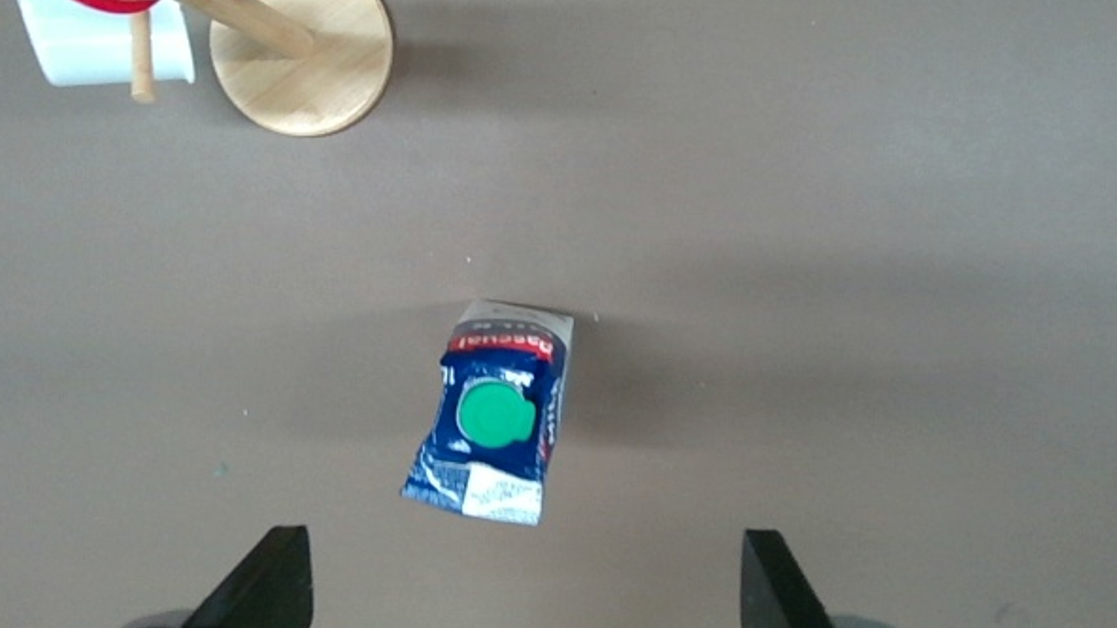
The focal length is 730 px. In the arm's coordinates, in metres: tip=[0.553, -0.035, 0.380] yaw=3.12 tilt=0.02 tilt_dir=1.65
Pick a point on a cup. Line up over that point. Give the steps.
Cup: at (82, 44)
Where the gripper would land: (551, 376)
Offset right in the picture ≈ -0.224 m
Offset up in the picture ≈ 0.167 m
Picture right, in the arm's axes = (cos(yaw), sin(yaw)) = (cos(3.12), sin(3.12)) = (-1.000, 0.022)
Picture up, in the arm's axes = (-sin(yaw), cos(yaw)) = (-0.022, -1.000)
Move = offset right * picture right + offset up * picture up = -0.224 * (-1.000, 0.022) + 0.167 * (-0.022, -1.000) = (0.220, -0.172) m
Goal = tip + move = (0.553, -0.035) + (0.220, -0.172) = (0.773, -0.207) m
Distance to move = sqrt(0.220^2 + (-0.172)^2) = 0.279 m
Lined up to begin with (within 0.02 m)? 0.279 >= 0.02, so no
